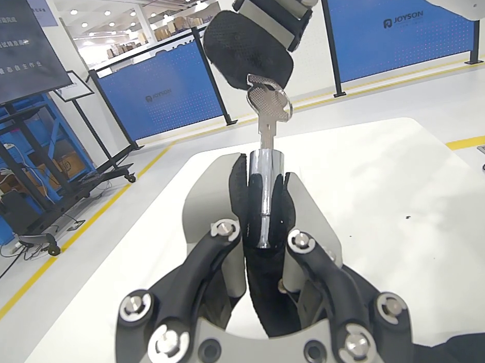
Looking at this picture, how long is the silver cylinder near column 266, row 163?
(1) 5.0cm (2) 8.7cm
1
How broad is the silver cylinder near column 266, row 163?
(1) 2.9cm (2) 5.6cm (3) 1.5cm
3
